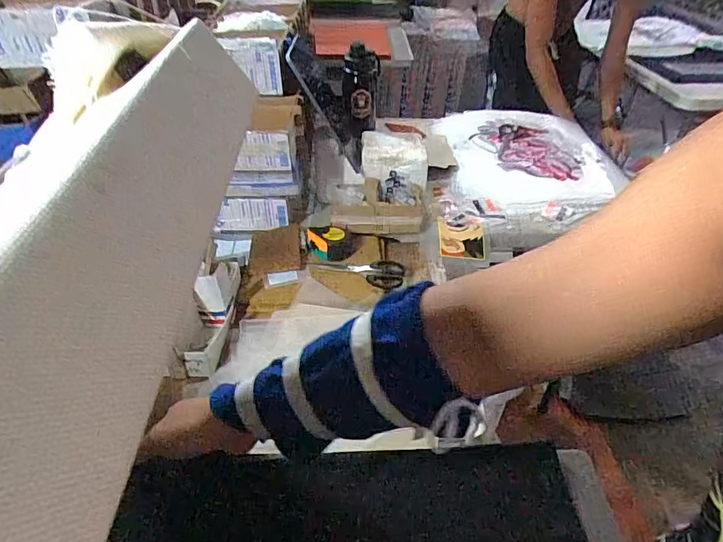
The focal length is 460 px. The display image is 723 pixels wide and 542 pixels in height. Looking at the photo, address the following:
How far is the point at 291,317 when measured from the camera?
0.764 metres

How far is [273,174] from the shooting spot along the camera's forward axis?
830mm

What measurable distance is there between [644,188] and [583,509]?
0.952 feet

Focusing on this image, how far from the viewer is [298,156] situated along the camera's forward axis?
82.8cm

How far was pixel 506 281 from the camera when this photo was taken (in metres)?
0.312

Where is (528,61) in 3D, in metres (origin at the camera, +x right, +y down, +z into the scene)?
(0.639, -0.802, 1.750)

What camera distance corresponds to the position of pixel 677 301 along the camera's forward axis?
0.755 ft

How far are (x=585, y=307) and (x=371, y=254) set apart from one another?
627 millimetres

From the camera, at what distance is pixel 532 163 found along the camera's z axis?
3.787ft

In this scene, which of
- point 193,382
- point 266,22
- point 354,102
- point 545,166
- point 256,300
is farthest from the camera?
point 545,166

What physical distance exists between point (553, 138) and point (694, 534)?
1.147 m

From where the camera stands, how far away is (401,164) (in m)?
0.949

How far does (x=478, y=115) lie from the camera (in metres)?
1.398

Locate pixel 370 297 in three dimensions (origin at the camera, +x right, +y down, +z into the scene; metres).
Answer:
(0.016, 0.046, 0.798)

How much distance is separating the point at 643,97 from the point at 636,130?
4.91 inches

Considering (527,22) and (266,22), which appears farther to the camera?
(527,22)

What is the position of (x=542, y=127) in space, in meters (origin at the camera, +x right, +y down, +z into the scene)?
(0.533, -0.422, 1.343)

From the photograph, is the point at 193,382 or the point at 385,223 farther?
the point at 385,223

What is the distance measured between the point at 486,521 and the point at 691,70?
7.116 ft

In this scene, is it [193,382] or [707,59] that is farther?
[707,59]

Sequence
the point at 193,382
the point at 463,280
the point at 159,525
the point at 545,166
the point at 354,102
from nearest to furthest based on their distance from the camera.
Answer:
the point at 463,280 → the point at 159,525 → the point at 193,382 → the point at 354,102 → the point at 545,166

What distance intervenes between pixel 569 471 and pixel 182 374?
0.525 m

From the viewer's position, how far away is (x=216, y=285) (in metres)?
0.695
